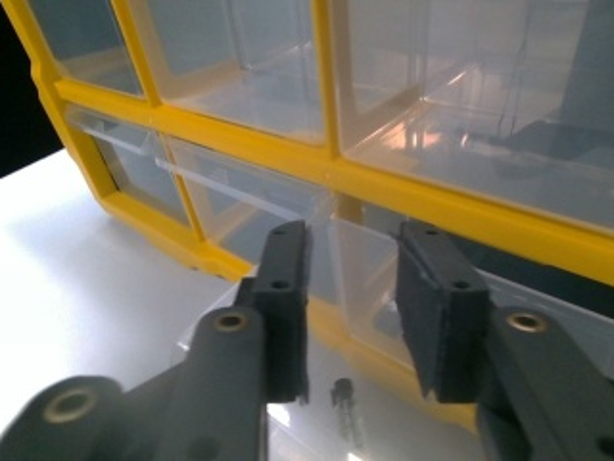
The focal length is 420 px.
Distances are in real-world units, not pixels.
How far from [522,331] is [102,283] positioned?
0.975 feet

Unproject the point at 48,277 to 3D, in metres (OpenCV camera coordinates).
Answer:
(-0.192, 0.035, 0.313)

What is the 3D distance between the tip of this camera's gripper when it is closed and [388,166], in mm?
44

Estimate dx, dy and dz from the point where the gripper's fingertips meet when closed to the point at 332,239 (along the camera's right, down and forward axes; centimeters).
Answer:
(-0.1, -0.3, 5.2)

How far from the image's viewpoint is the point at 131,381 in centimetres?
23.1

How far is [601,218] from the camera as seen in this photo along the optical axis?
105 millimetres

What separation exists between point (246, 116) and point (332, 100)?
55 mm

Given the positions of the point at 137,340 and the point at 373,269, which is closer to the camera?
the point at 373,269

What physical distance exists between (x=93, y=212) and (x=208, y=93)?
9.42 inches

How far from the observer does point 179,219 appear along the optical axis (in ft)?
0.987

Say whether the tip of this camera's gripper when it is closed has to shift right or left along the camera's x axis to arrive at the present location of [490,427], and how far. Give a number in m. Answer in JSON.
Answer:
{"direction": "right", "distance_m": 0.018}

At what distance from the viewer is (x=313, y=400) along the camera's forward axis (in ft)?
0.677

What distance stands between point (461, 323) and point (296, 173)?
111 mm

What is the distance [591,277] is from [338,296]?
0.102m

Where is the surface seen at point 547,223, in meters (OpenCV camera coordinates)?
(0.066, -0.002, 0.112)

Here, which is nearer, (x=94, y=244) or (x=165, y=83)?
(x=165, y=83)

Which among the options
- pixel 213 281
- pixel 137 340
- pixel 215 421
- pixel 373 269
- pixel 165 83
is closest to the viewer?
pixel 215 421

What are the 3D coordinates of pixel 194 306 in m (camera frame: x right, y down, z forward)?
(-0.072, 0.049, 0.269)

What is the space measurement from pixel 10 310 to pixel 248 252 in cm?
17.8

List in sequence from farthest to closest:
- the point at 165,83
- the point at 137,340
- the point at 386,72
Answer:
the point at 137,340 > the point at 165,83 > the point at 386,72

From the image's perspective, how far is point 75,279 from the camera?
1.003 ft

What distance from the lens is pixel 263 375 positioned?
0.062 m

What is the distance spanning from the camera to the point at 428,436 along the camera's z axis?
18.5cm

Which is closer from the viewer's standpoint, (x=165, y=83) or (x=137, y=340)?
(x=165, y=83)

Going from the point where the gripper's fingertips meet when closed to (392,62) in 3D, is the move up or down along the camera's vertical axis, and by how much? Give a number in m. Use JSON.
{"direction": "up", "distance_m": 0.058}

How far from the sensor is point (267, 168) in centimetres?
18.3

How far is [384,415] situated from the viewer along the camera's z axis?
196mm
